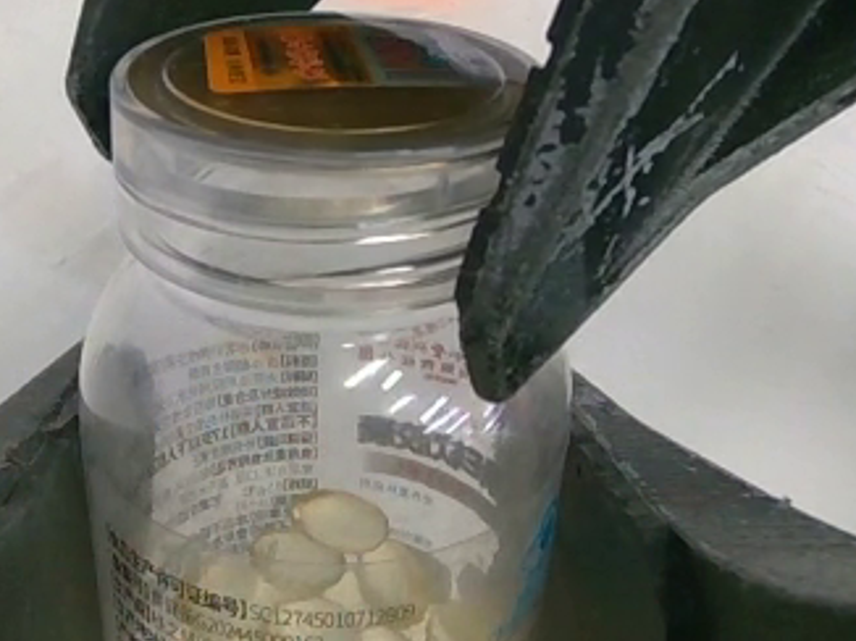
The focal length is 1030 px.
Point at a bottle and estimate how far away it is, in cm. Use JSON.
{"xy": [326, 526], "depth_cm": 8.8}
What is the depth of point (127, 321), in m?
0.095
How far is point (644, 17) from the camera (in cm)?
7.1
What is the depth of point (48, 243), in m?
0.315
